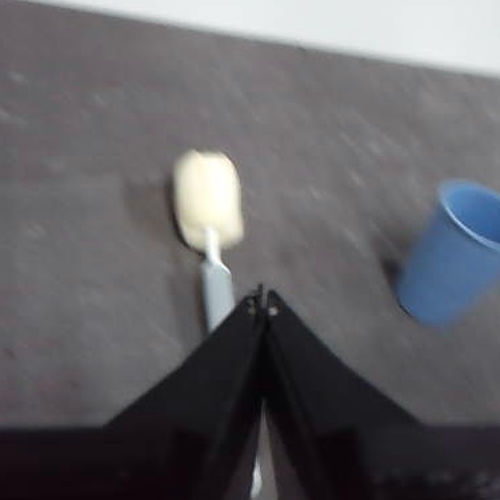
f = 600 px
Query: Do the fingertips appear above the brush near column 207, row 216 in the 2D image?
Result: no
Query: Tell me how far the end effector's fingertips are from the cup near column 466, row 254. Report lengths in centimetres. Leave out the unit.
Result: 36
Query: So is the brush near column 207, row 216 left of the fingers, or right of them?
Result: left
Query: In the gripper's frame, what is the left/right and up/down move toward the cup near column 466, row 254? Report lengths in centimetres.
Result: right by 15, down by 14
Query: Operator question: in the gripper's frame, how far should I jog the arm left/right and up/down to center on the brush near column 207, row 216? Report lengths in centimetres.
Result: left by 4, down by 12
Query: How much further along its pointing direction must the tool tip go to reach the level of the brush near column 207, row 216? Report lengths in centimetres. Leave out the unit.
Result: 33
